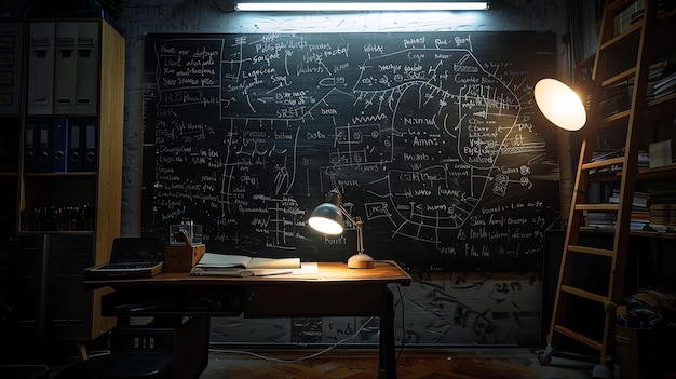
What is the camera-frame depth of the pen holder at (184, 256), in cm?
231.6
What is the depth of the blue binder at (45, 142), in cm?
301.2
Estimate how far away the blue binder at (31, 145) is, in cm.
300.6
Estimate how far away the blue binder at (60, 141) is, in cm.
301.4
